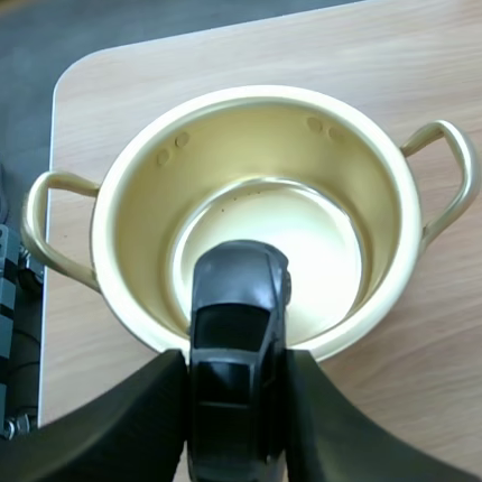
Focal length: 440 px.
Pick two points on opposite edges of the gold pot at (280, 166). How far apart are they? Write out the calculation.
Actual span: about 19.6 cm
Edge pixels: (24, 207), (442, 230)
Span in the image = sqrt((442 - 24)^2 + (230 - 207)^2) = 419 px
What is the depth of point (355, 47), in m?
0.37
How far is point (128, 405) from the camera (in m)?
0.08
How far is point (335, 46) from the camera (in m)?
0.37
